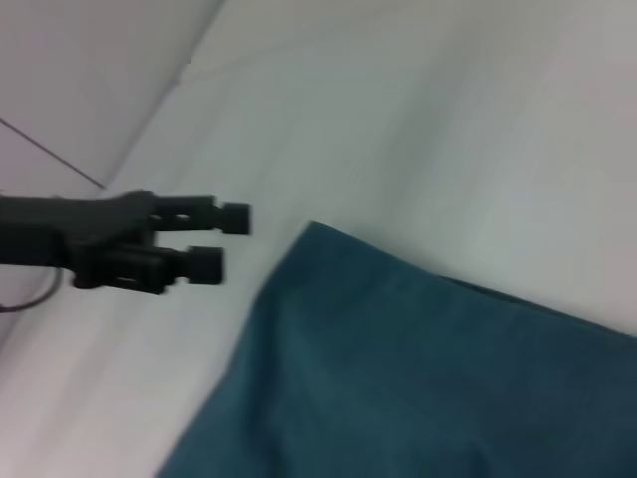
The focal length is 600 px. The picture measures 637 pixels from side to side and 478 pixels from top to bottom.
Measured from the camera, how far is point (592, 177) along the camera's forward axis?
285mm

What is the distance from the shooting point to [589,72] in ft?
1.061

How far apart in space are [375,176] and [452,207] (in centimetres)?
8.2

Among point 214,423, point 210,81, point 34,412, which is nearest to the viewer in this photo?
point 214,423

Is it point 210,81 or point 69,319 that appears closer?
point 69,319

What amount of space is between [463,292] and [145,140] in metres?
0.655

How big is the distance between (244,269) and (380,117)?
153 mm

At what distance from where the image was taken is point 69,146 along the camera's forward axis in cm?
83.4

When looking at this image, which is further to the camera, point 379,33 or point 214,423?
point 379,33

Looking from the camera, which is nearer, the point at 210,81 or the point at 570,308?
the point at 570,308

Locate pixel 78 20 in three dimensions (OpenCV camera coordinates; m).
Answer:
(-0.333, -0.301, 0.825)

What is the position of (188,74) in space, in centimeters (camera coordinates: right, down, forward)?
(-19.6, -24.3, 87.6)

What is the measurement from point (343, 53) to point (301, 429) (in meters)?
0.356

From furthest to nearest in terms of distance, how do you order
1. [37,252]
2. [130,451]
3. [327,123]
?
[327,123], [130,451], [37,252]

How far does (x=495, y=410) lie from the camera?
0.249 m

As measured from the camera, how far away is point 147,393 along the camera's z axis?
1.503ft

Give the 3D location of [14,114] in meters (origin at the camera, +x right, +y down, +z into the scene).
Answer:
(-0.401, -0.166, 0.789)

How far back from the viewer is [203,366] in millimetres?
425

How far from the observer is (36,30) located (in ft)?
2.605

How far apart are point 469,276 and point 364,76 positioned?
0.818 ft

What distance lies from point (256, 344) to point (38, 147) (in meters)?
0.574

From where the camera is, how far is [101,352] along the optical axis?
0.561 metres

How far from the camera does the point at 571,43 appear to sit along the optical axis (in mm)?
345
